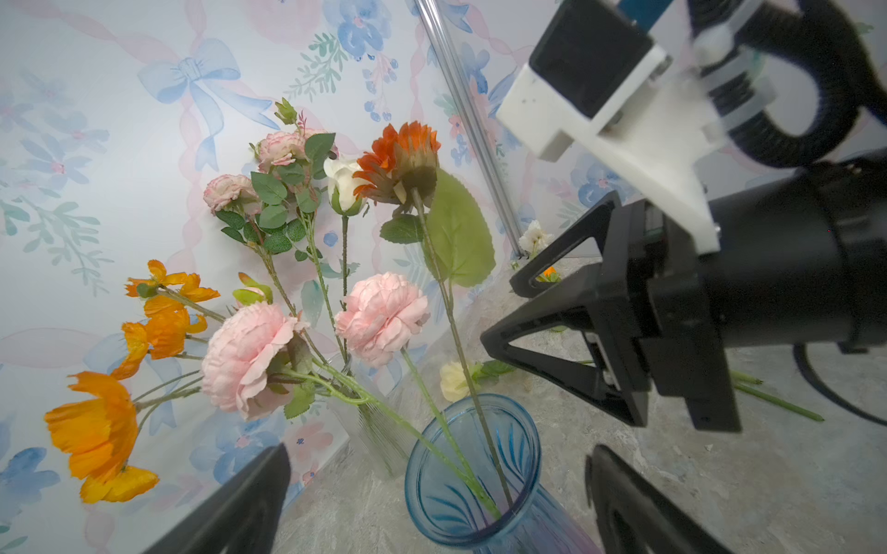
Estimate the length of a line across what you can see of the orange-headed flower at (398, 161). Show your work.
Actual size: about 6.2 cm
Opposite edges: (364, 154), (435, 170)
Size in the image = sqrt((435 - 364)^2 + (170 - 154)^2) = 73 px
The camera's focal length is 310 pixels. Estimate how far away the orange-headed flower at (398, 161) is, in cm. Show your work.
Distance from the camera = focal length * actual size / size in the image = 310 * 6.2 / 73 = 26.3 cm
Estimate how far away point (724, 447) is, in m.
0.335
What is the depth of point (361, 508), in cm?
49.3
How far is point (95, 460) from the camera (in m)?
0.186
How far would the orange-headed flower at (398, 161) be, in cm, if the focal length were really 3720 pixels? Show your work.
Distance from the camera = focal length * actual size / size in the image = 3720 * 6.2 / 73 = 315.9 cm
